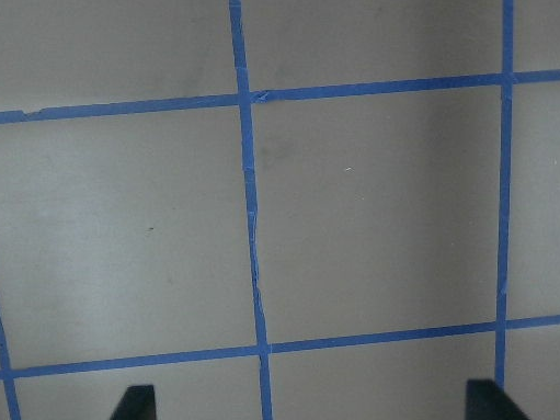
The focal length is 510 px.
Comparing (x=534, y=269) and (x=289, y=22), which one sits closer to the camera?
(x=289, y=22)

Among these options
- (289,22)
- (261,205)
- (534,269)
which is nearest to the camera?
(289,22)

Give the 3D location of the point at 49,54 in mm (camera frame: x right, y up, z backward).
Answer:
(-193, 131, -422)

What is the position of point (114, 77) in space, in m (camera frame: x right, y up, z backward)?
(-0.141, 0.113, -0.431)

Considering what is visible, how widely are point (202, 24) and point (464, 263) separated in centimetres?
32.6

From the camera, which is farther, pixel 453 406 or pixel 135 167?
pixel 453 406

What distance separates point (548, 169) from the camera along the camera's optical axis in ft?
1.578

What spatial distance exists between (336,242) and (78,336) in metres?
0.258

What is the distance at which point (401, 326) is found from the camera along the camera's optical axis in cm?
50.1

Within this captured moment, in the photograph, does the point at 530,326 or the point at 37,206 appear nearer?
the point at 37,206

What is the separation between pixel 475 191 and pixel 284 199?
179 mm

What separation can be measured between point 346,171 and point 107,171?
21.3 centimetres

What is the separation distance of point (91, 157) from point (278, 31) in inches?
7.71

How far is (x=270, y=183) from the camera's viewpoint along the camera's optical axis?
1.513ft

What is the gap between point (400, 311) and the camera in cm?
49.8

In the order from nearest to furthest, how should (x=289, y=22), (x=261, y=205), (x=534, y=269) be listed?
(x=289, y=22) < (x=261, y=205) < (x=534, y=269)

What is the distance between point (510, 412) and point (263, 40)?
37.4 centimetres

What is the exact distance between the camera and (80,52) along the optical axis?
1.391 feet

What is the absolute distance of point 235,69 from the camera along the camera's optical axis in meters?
0.438

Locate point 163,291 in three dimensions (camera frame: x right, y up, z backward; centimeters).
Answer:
(-10.8, -7.6, -47.3)

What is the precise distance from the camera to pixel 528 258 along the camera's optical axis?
0.498 meters

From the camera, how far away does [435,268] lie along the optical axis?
492 mm

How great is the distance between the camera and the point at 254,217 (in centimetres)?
46.6
